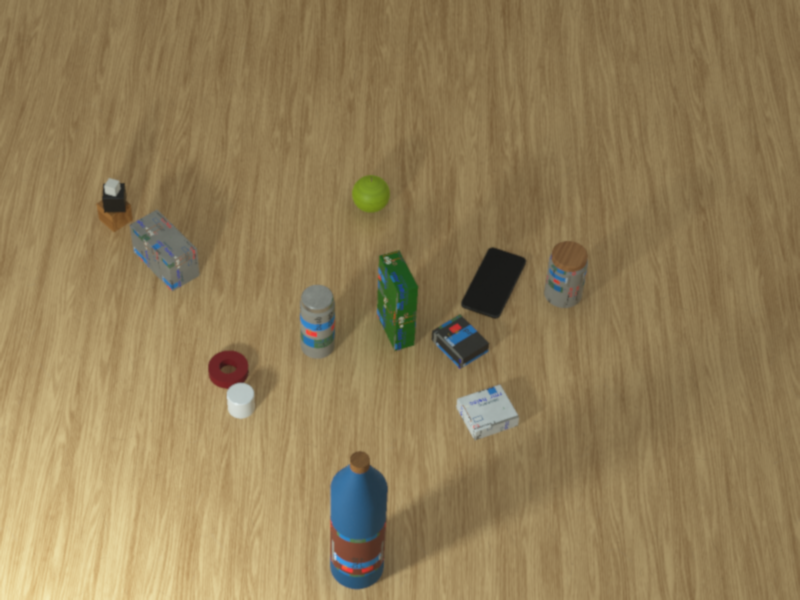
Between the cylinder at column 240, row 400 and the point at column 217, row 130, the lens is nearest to the cylinder at column 240, row 400.
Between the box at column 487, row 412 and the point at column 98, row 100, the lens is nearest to the box at column 487, row 412.
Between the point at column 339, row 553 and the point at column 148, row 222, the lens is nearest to the point at column 339, row 553.
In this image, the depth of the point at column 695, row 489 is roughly 2.74m.
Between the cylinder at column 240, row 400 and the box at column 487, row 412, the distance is 0.43m.
